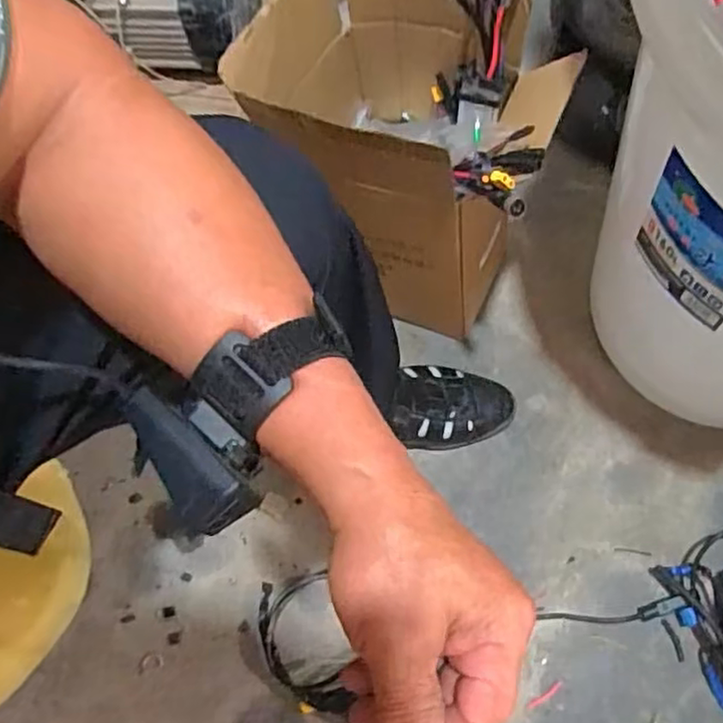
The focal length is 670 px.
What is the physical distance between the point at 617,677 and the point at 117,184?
669 mm

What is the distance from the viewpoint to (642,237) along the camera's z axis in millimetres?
572

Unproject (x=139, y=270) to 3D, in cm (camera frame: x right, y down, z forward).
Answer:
(-8.8, -3.6, 30.5)

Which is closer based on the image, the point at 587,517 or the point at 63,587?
the point at 63,587

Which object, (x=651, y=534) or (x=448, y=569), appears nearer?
(x=448, y=569)

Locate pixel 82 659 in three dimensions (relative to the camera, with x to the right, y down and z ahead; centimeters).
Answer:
(-29.3, 32.7, 76.9)

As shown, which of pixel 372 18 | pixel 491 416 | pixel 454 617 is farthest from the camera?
pixel 491 416

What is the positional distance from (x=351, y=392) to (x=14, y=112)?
0.528ft

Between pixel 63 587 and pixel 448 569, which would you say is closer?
pixel 448 569

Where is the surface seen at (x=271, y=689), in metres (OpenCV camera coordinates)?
(-0.092, 0.355, 0.719)

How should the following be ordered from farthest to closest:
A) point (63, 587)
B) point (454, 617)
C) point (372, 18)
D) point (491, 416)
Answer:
1. point (491, 416)
2. point (372, 18)
3. point (63, 587)
4. point (454, 617)

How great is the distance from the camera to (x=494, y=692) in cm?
24.8

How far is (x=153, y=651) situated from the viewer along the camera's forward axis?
2.477ft

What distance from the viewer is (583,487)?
29.75 inches

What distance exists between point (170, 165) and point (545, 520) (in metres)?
0.591

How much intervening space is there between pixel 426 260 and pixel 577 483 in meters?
0.316

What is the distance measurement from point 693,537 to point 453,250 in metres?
0.425

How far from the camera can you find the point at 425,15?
672mm

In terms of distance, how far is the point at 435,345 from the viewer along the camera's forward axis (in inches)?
33.57

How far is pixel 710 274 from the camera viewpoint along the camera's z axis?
19.83 inches

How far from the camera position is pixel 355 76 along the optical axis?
2.482 feet

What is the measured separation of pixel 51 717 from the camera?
29.40 inches

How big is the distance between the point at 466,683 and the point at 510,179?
39.8cm
